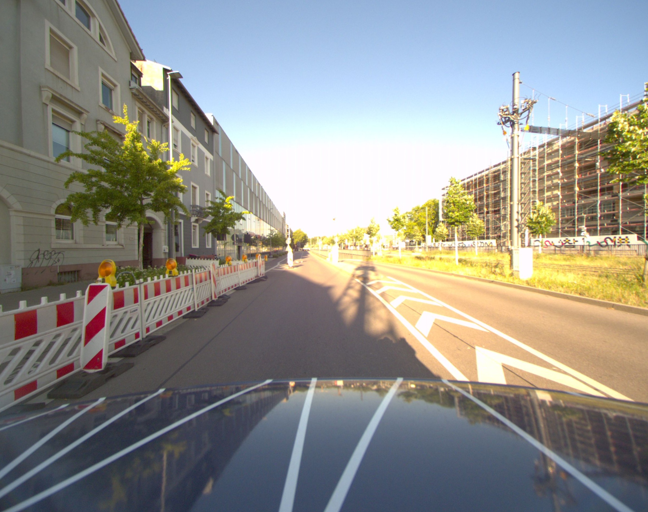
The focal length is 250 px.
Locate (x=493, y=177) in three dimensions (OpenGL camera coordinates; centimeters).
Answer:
(4378, 2058, -6731)

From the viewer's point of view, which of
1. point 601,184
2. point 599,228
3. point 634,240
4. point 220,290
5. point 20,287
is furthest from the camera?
point 601,184

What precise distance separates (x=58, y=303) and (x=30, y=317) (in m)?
7.41

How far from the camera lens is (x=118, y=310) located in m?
3.68

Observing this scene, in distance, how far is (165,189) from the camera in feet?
30.0

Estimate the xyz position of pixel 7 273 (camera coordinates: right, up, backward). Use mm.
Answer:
(-10769, -592, -8214)

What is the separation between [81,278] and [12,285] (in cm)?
291

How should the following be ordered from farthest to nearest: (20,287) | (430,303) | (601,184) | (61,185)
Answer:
(601,184), (61,185), (20,287), (430,303)

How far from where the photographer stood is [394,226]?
26634mm

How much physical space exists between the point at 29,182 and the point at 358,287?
43.4 feet

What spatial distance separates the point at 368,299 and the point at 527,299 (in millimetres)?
4509

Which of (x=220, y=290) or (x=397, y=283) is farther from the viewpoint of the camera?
(x=397, y=283)

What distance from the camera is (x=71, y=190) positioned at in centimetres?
1077

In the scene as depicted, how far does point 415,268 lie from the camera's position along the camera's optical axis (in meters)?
17.8

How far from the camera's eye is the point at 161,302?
4808mm

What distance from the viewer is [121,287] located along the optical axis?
8755 mm

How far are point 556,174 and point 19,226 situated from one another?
66240 millimetres

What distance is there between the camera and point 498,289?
369 inches

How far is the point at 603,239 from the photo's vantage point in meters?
37.7

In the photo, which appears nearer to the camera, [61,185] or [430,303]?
[430,303]

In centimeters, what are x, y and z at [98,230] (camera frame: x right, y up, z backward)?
(-1131, 129, -1221)

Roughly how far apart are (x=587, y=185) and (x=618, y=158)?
180ft

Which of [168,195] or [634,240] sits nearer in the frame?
[168,195]
